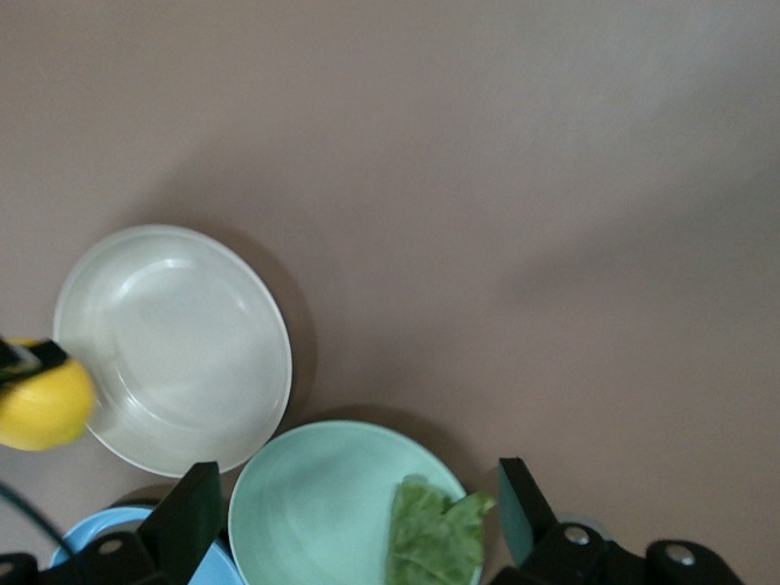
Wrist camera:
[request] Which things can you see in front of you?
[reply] I can see a white plate, a mint green plate, a blue dish, a leafy green, a yellow object with something black against it, a dark cable and my black gripper fingers.
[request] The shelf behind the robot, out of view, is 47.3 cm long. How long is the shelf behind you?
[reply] The shelf behind me is 47.3 cm long.
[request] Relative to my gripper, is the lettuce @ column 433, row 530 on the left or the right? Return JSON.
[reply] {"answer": "right"}
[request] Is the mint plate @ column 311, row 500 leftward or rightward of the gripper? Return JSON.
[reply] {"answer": "left"}
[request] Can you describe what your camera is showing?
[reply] Seen from above, a white plate, a mint green plate with a leafy green on it and part of a blue dish sit on a plain greyish-brown surface, with a yellow object at the left edge and black gripper fingers at the bottom.
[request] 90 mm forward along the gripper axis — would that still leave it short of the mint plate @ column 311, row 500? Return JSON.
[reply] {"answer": true}
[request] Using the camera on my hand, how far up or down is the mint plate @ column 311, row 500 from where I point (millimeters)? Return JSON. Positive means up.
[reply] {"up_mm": -131}
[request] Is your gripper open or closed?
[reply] It is open.
